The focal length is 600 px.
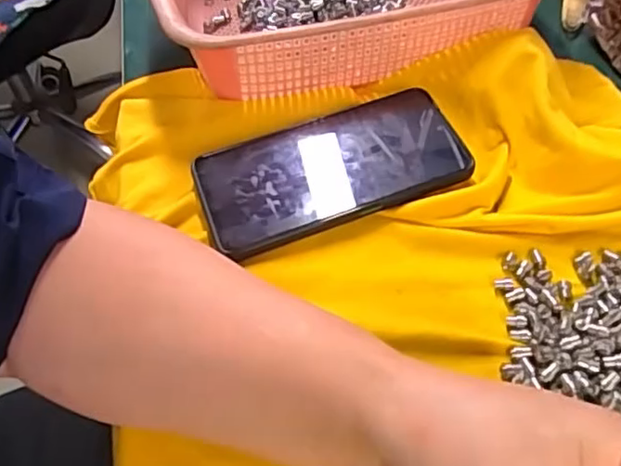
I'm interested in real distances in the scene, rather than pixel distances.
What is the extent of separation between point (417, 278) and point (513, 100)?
136 mm

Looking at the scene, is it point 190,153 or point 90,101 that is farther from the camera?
point 90,101

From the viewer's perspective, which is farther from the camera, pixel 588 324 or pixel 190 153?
pixel 190 153

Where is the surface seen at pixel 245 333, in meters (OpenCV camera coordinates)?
(-0.025, 0.038, 0.235)

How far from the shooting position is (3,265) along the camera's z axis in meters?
0.25

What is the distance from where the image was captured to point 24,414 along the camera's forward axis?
0.51 meters

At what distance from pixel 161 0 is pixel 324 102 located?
4.95 inches

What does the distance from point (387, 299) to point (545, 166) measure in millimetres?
129

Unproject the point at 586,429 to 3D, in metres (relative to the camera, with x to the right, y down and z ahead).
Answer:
(0.085, 0.060, 0.191)

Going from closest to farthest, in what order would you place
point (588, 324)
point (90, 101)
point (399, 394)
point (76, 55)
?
1. point (399, 394)
2. point (588, 324)
3. point (76, 55)
4. point (90, 101)

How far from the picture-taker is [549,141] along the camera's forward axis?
1.174ft

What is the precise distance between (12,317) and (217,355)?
0.314ft

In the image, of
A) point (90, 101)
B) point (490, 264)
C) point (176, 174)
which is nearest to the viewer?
point (490, 264)

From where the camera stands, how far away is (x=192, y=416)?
247mm

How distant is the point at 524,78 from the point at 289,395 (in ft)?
0.85

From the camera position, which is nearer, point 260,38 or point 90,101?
point 260,38

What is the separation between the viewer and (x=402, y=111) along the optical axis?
0.39 m

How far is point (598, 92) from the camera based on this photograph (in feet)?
1.37

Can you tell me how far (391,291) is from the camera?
33.1cm

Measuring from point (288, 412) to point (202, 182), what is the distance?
0.18 metres

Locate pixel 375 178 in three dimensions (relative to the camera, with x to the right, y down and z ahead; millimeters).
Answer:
(39, -33, 358)

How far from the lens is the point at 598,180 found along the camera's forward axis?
34.7 centimetres

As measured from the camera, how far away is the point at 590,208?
34.7cm
